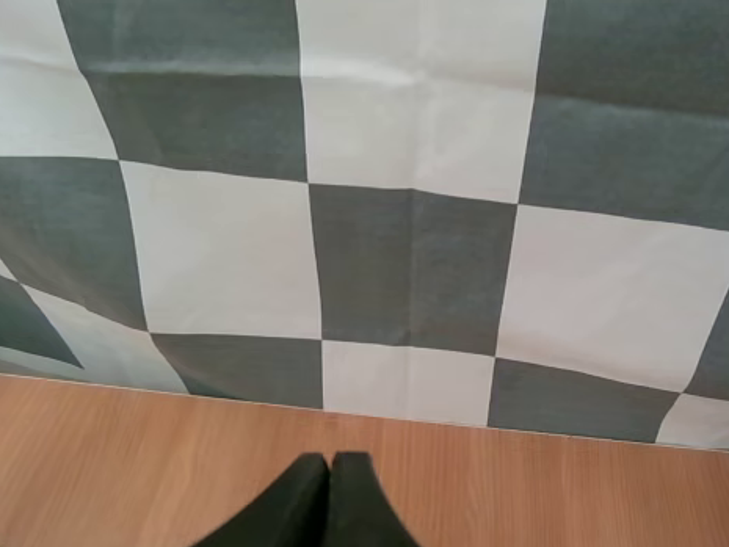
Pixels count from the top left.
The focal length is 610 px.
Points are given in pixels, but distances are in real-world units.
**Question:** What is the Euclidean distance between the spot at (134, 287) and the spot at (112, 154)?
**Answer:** around 12.4cm

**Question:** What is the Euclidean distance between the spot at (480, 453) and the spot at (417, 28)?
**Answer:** around 36.0cm

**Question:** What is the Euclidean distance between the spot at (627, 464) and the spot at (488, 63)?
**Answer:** around 37.0cm

